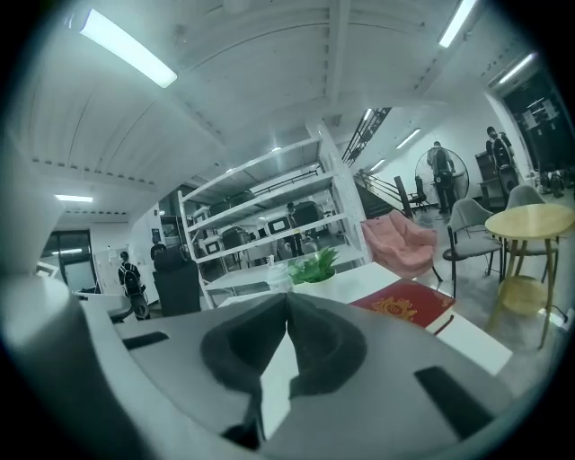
viewer distance to point (390, 140) (feet): 11.0
point (349, 266) range from camera (feet): 5.7
depth of point (165, 242) (feet): 12.8
farther target (point (251, 128), point (240, 248)): point (251, 128)
line length point (390, 140) to point (243, 230) (feet): 17.1
point (243, 230) distance to camera (feet): 5.5
3D distance between point (240, 248) and point (199, 129) (feet): 5.5
point (199, 129) range from camera (feet): 4.6
